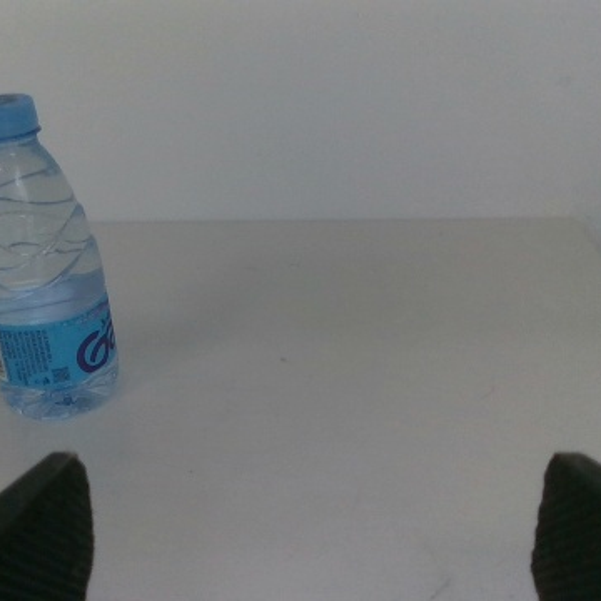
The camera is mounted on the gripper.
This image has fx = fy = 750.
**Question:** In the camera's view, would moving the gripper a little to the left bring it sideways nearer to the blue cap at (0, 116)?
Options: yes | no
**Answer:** yes

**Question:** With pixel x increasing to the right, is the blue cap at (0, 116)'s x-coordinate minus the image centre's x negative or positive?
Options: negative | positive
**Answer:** negative

